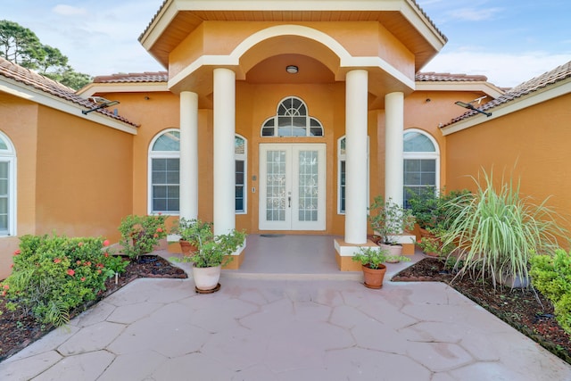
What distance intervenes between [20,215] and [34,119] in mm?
1730

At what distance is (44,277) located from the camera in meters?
3.12

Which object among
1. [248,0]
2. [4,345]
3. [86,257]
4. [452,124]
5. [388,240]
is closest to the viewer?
[4,345]

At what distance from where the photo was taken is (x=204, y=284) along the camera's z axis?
405 centimetres

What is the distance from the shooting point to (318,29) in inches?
186

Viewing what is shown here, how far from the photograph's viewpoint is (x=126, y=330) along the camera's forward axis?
9.95ft

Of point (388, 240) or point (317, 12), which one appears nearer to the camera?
point (317, 12)

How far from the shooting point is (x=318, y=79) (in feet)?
24.4

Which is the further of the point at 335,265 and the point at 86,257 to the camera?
the point at 335,265

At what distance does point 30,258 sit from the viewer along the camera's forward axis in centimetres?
318

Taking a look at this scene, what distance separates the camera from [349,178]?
16.0 feet

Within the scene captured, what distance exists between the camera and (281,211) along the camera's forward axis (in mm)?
7980

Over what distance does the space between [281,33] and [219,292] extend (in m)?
4.54

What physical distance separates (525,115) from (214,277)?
615 cm

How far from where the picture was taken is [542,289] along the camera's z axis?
259 cm

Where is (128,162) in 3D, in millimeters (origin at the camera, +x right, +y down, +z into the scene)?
(-4334, -761, 7215)

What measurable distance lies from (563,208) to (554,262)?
2382 mm

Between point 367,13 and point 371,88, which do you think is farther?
point 371,88

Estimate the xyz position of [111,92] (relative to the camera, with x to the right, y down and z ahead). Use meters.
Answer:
(-4.87, -2.75, 7.35)

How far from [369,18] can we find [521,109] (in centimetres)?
325

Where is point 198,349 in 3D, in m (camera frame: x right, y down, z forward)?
(-0.89, 1.62, 2.68)

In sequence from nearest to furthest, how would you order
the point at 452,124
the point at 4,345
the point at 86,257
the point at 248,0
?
the point at 4,345, the point at 86,257, the point at 248,0, the point at 452,124

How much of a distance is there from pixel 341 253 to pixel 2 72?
20.4 ft
